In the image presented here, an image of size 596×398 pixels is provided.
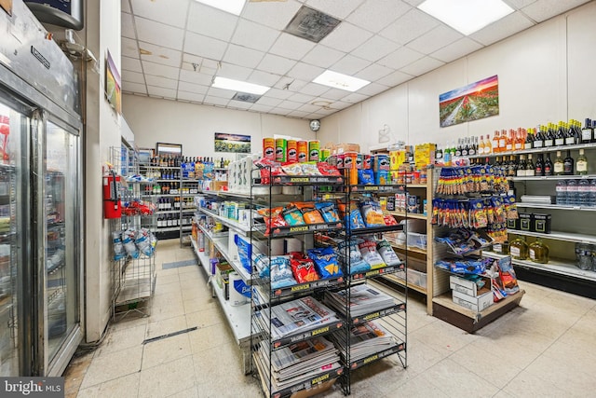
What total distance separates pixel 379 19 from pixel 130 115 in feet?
20.9

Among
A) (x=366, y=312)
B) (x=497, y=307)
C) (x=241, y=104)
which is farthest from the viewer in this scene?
(x=241, y=104)

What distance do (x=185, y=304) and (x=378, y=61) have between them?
5.37 m

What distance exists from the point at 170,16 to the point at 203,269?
12.9 ft

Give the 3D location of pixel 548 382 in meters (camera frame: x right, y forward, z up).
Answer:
(1.76, 1.78, -1.29)

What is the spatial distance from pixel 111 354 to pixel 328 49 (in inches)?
205

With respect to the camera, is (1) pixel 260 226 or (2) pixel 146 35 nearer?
(1) pixel 260 226

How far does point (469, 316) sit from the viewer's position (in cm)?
237

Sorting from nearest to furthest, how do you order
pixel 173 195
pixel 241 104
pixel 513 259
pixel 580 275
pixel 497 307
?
pixel 497 307
pixel 580 275
pixel 513 259
pixel 173 195
pixel 241 104

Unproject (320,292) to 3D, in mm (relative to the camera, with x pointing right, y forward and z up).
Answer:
(194, 2160, -791)

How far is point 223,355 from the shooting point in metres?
2.11

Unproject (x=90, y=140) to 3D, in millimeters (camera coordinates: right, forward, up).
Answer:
(-1765, 2166, 500)

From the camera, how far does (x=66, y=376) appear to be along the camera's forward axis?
1879 millimetres

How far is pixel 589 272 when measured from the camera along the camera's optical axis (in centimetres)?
312

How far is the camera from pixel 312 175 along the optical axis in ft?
5.22

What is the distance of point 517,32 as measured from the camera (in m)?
4.10

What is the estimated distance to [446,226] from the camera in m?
2.80

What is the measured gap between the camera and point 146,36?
4.19 metres

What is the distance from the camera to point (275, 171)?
155 centimetres

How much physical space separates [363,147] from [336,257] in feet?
20.0

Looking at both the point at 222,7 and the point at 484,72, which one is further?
the point at 484,72

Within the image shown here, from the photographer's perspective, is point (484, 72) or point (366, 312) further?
point (484, 72)

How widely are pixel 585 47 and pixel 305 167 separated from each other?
466 cm
